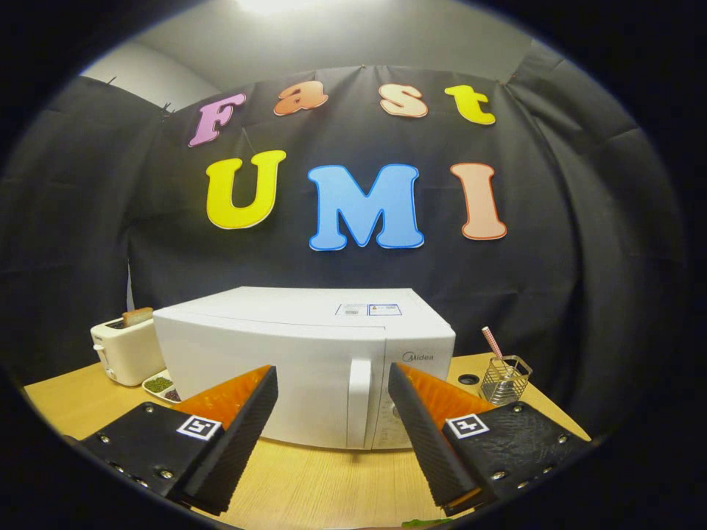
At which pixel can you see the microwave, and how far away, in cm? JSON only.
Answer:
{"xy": [307, 361], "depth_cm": 22.7}

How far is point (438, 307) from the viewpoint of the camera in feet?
2.109

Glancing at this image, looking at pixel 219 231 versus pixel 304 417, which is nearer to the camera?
pixel 304 417

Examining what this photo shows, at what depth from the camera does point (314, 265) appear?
68.0 cm

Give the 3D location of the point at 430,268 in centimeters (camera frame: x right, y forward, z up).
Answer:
(21.6, 65.2, -0.9)

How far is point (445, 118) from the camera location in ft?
2.138

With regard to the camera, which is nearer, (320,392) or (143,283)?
(320,392)

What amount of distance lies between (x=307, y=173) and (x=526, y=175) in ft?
2.384

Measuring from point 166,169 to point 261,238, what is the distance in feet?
2.099

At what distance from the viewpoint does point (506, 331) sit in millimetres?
602

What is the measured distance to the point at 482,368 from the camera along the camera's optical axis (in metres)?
0.506

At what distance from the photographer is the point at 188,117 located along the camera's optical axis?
2.380 feet

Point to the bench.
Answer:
[314, 478]

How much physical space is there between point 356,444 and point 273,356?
17.7 centimetres

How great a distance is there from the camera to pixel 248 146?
2.306ft

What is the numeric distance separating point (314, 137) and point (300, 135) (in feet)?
0.170

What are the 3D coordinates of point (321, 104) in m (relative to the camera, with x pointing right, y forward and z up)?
(-0.100, 0.680, 0.666)

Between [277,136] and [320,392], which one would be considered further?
[277,136]

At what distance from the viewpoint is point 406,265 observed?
0.658m
